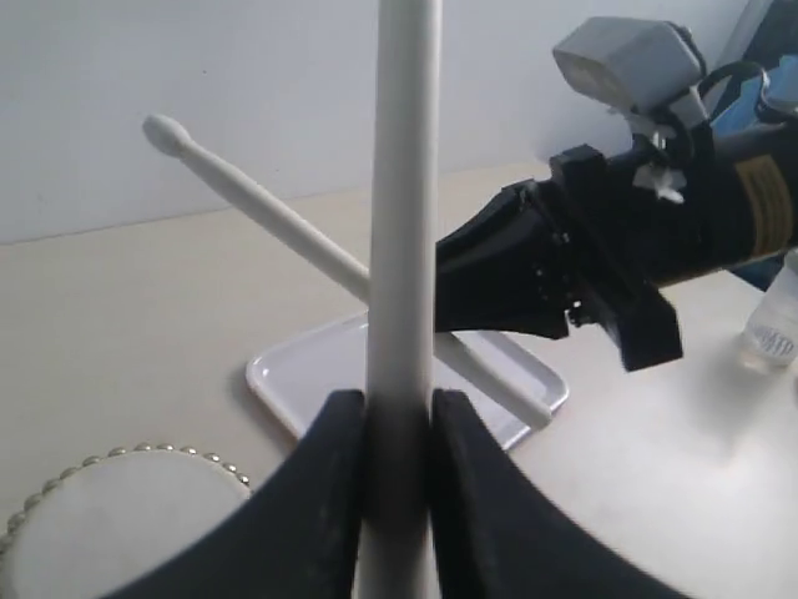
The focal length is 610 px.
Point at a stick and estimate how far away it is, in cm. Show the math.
Location: (407, 186)
Edge pixels: (369, 298), (434, 300)
Size in pixels = sqrt((434 - 369)^2 + (300 - 298)^2) = 65 px
Physical size ≈ 1.1 cm
Depth = focal length * physical size / size in pixels = 610 * 1.1 / 65 = 10.3 cm
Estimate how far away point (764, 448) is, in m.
0.594
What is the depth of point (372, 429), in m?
0.104
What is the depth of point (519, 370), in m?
0.598
